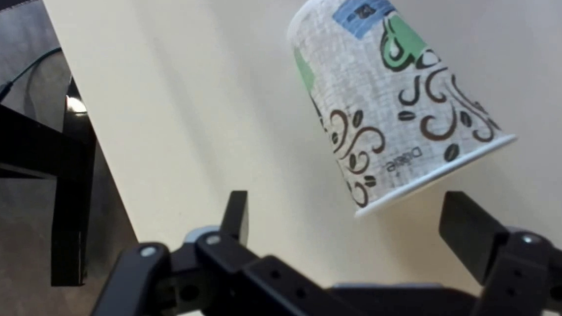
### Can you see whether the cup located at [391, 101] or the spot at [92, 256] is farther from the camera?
the spot at [92, 256]

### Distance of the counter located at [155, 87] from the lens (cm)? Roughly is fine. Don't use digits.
twenty-four centimetres

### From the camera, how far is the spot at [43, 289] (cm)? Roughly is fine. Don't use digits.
one hundred centimetres

